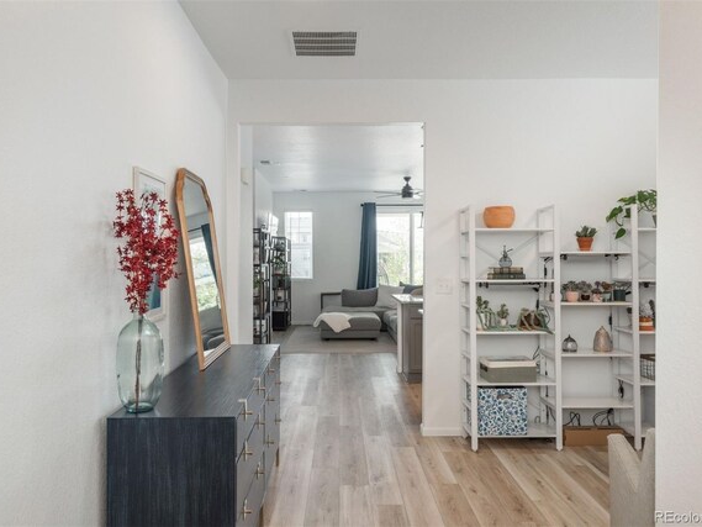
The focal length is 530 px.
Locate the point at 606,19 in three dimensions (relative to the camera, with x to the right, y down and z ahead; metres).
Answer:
(1.47, -1.40, 3.07)

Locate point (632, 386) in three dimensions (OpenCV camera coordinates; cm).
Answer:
(213, 94, 407)

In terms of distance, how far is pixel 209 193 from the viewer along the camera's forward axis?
359 cm

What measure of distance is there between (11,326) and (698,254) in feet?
5.31

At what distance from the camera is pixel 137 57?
2.23m

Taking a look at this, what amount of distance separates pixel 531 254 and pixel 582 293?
0.47 m

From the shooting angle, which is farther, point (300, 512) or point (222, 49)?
point (222, 49)

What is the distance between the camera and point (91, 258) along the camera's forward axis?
1822 millimetres

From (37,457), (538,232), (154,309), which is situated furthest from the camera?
(538,232)

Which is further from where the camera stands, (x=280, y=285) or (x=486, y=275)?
(x=280, y=285)

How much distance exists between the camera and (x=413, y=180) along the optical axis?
910cm

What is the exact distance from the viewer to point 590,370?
419cm

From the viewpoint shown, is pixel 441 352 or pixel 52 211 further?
pixel 441 352

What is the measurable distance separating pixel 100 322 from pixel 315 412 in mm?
2954

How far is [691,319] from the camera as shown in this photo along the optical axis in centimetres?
110

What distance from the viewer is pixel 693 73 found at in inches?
43.7

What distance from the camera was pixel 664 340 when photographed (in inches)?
47.4

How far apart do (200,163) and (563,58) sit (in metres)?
2.56

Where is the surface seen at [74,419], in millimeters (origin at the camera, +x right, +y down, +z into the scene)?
(-893, 502, 1690)

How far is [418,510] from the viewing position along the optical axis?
2.80m

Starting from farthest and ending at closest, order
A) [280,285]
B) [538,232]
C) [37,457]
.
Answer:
[280,285], [538,232], [37,457]

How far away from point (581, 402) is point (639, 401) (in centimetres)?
38

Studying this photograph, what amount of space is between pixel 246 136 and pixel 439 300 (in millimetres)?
2345
